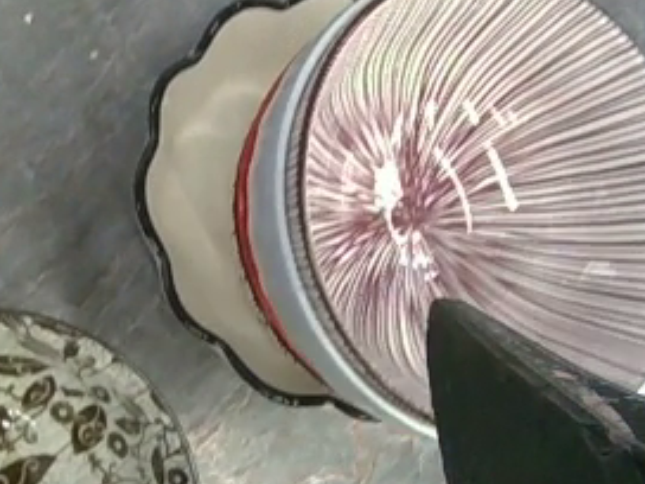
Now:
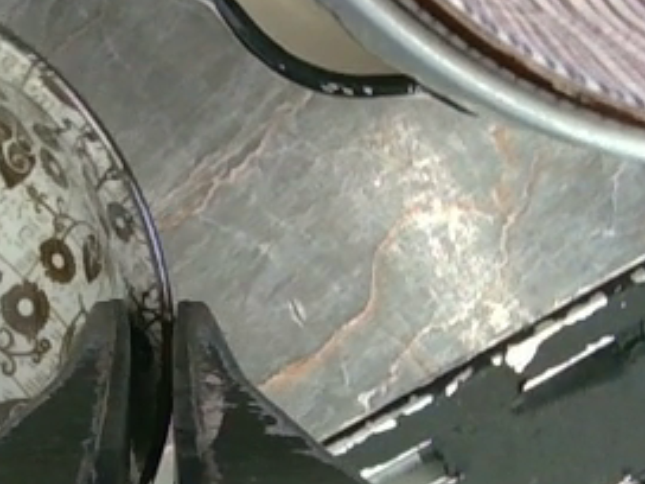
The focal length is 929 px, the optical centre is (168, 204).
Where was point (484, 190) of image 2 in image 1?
[347, 464]
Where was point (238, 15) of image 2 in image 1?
[232, 356]
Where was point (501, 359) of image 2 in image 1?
out of view
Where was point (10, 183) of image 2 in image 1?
[77, 451]
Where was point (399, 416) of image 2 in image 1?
out of view
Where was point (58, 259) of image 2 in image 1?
out of view
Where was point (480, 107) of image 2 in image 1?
[390, 419]
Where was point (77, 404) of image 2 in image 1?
on the gripper
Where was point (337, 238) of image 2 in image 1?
out of view
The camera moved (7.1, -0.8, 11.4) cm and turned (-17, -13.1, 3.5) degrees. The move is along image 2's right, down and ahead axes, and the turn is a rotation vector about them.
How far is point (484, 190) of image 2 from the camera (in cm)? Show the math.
In image 1: (347, 464)
Lens distortion: small
Without the rotation = (347, 464) rotated by (17, 13.1, -3.5) degrees = (580, 171)
Shift in x = 580 - 484 = 96 px
Pixels from centre = 580 - 168 = 412 px
Depth = (focal length * move right - pixels from centre * move ahead) / shift = (929 * 7.1 - 412 * 11.4) / 96 = (6595.9 - 4696.8) / 96 = 1899.1 / 96 = 19.8 cm
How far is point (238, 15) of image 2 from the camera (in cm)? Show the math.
In image 1: (232, 356)
Lens distortion: small
Without the rotation = (232, 356) rotated by (17, 13.1, -3.5) degrees = (455, 67)
Shift in x = 455 - 238 = 217 px
Pixels from centre = 455 - 168 = 287 px
Depth = (focal length * move right - pixels from centre * move ahead) / shift = (929 * 7.1 - 287 * 11.4) / 217 = (6595.9 - 3271.8) / 217 = 3324.1 / 217 = 15.3 cm
